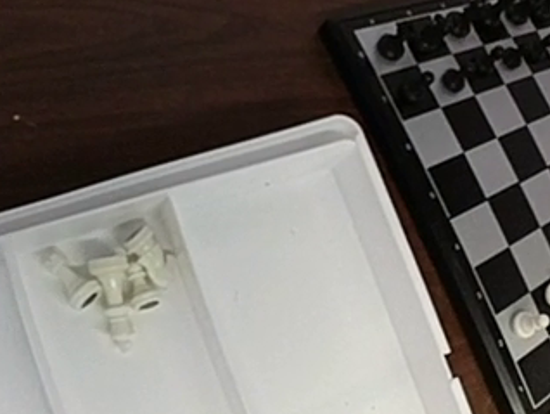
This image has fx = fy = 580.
What's the depth to the point at x=479, y=161?
about 34.8 cm
What's the camera's distance to the point at x=362, y=335?
about 30.8 cm
In terms of distance to the camera, which is greater: the point at x=101, y=0 or the point at x=346, y=0?
the point at x=346, y=0
